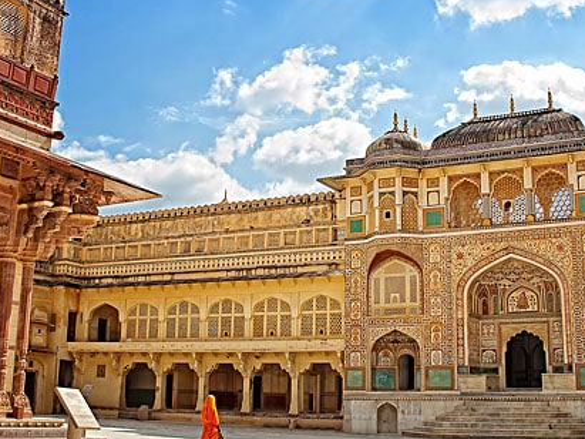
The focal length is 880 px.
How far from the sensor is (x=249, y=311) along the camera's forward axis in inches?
1247

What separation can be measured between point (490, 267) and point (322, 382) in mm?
8981

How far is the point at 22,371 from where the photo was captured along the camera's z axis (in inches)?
519

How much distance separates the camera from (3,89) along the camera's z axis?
45.2ft

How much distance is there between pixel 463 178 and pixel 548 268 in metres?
4.00

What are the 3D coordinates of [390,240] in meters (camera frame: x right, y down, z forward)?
(3.15, 0.66, 28.14)

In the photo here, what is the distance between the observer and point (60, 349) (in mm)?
33899

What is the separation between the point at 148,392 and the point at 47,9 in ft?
76.6

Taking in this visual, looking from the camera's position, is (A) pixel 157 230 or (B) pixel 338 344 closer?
(B) pixel 338 344

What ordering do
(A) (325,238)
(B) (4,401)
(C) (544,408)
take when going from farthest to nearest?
(A) (325,238)
(C) (544,408)
(B) (4,401)

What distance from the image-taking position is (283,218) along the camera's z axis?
32.5 m

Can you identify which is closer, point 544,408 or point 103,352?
point 544,408

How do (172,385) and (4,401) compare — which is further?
(172,385)

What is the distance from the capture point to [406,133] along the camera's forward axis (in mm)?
30043

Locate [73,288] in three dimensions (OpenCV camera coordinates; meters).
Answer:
(-8.70, 2.74, 34.80)

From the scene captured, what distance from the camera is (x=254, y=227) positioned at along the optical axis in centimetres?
3305

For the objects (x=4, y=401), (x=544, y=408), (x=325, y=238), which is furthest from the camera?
(x=325, y=238)

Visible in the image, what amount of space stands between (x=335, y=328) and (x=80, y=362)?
426 inches

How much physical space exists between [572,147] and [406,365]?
8.82 metres

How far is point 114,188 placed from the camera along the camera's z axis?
1453 cm

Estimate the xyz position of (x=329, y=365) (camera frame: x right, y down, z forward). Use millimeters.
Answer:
(1349, 5321, 32197)

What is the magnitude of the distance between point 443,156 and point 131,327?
1400 cm

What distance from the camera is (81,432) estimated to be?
11.3 m
